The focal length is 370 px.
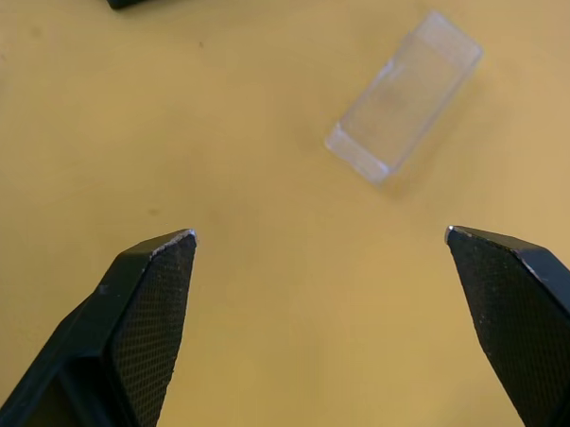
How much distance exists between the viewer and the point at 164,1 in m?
0.198

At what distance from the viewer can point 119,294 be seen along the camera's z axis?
6.5 centimetres

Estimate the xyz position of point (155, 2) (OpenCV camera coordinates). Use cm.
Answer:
(-7.1, -11.5, 19.7)

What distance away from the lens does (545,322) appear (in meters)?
0.064

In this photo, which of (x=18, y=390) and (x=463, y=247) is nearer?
(x=18, y=390)

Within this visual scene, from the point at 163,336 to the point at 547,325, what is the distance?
73mm

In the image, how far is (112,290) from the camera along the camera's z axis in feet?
0.214

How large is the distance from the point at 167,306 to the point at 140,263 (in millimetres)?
14

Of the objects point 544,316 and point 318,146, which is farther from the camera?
point 318,146

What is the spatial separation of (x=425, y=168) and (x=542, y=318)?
0.451 feet

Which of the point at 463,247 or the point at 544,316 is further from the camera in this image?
the point at 463,247

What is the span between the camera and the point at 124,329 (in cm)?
6.1

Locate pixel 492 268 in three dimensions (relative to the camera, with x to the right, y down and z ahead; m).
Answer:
(0.046, 0.012, 0.081)

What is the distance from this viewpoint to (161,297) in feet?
0.252

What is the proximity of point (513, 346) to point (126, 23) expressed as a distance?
0.718 feet

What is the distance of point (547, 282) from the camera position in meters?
0.065

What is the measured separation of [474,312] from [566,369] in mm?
30

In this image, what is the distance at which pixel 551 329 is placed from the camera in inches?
2.48

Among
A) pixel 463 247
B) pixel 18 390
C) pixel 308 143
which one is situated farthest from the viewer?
pixel 308 143

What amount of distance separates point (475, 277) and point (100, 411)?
0.274 ft

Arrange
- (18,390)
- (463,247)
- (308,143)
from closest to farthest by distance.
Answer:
(18,390) → (463,247) → (308,143)

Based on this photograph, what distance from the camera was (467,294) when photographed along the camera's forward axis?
0.094 metres

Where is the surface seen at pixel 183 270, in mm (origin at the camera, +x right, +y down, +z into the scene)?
(-26, 15, 95)
